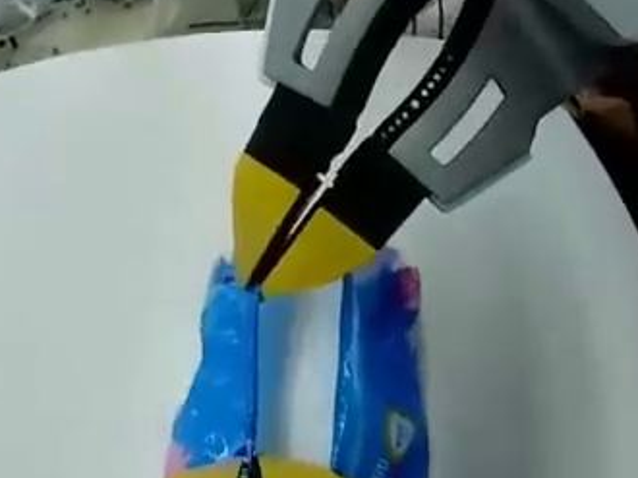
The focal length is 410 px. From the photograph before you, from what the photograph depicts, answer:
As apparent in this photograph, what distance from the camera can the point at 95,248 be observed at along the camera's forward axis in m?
0.229

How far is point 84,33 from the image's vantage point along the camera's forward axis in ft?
8.199

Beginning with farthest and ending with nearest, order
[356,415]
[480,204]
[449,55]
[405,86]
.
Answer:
[405,86], [480,204], [356,415], [449,55]

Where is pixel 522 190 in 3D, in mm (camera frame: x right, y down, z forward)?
(155, -39, 282)

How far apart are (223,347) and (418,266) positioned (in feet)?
0.421

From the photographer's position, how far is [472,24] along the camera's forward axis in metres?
0.085

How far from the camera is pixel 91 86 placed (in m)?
0.378

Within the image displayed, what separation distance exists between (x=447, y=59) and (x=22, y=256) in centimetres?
27.1

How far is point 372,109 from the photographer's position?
0.334 m

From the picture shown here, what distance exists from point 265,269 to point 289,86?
0.058 meters

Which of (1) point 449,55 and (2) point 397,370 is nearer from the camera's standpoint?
(1) point 449,55

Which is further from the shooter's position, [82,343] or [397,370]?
[82,343]

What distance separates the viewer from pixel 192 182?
10.57 inches

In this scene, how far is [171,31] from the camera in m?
2.361

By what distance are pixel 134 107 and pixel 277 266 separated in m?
0.297

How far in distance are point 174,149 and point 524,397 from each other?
284mm

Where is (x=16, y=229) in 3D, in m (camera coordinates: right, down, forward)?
(-0.216, -0.013, 0.239)

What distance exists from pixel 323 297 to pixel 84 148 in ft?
0.792

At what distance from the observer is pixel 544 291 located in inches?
8.85

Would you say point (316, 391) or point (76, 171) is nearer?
point (316, 391)

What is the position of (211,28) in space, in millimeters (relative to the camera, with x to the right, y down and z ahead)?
(-629, -1392, 2363)

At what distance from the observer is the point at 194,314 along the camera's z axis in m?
0.203

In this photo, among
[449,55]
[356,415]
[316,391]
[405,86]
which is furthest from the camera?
[405,86]
